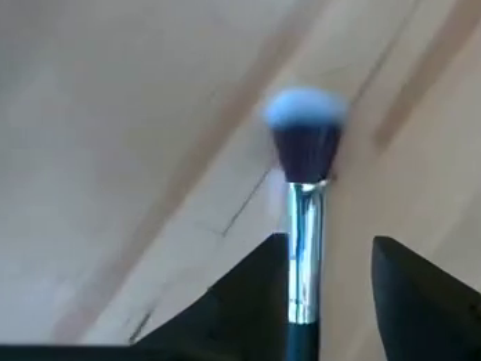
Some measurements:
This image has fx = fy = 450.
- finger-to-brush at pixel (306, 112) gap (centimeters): 4
